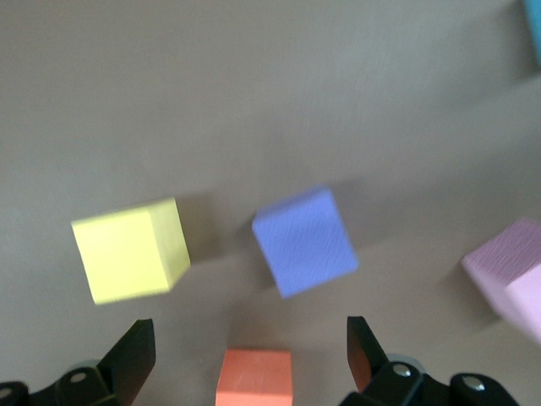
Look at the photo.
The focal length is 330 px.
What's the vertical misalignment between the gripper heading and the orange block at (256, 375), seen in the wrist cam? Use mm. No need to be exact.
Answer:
down: 107mm
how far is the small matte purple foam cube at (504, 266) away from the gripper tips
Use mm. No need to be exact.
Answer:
222mm
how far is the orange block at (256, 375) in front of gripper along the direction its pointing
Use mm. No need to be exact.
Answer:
115mm
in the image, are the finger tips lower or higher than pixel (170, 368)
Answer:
higher
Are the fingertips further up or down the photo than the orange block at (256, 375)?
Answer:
up
